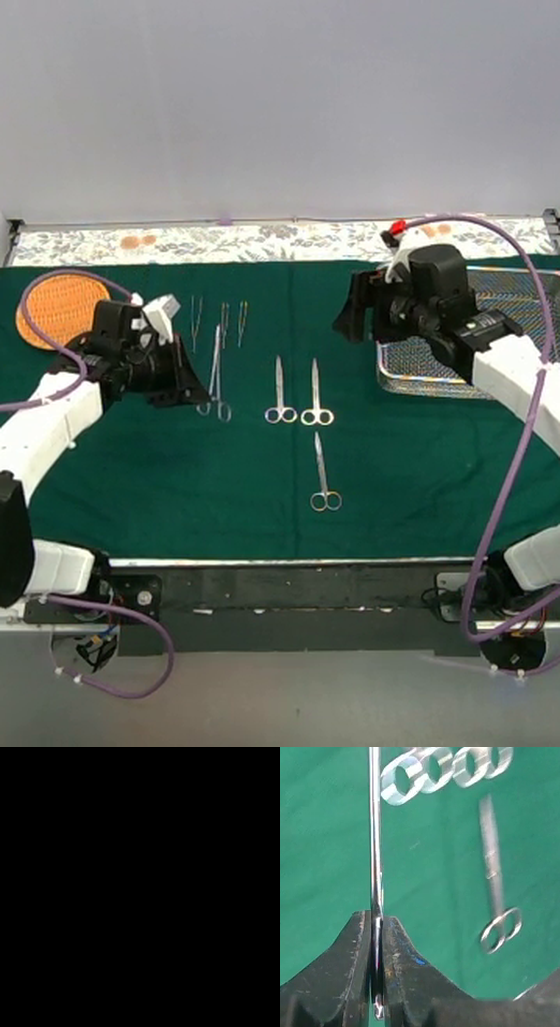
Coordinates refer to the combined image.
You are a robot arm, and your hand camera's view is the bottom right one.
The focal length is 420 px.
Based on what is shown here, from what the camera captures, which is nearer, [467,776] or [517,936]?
[467,776]

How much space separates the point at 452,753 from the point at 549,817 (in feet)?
0.45

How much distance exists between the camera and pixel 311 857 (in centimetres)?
23.8

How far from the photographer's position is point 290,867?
0.23 metres

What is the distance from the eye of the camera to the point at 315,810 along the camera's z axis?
231 millimetres

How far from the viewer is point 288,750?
211 mm

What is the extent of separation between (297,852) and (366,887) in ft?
0.18

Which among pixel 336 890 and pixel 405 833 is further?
pixel 405 833

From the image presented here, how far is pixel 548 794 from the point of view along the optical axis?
37.1 cm

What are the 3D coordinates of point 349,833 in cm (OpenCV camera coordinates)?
(-4.3, -3.2, 25.0)

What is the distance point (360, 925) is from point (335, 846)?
0.13 m

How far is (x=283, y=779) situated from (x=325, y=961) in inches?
5.80

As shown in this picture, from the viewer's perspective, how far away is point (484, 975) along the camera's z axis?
0.38 m

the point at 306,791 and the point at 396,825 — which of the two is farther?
the point at 396,825

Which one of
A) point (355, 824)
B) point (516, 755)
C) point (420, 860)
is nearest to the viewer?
point (355, 824)

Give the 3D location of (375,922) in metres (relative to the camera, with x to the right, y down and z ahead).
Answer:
(-0.014, 0.011, 0.130)

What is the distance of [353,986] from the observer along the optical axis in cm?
8.2

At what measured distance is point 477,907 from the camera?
0.35 m

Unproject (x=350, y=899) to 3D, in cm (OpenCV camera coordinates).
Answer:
(-4.4, 0.8, 26.4)

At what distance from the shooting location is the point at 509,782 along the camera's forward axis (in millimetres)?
333

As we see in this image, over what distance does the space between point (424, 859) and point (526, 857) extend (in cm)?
11.9

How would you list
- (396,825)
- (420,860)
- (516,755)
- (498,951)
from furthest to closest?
(498,951) > (516,755) > (420,860) > (396,825)

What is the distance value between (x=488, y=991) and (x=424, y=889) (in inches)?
5.60
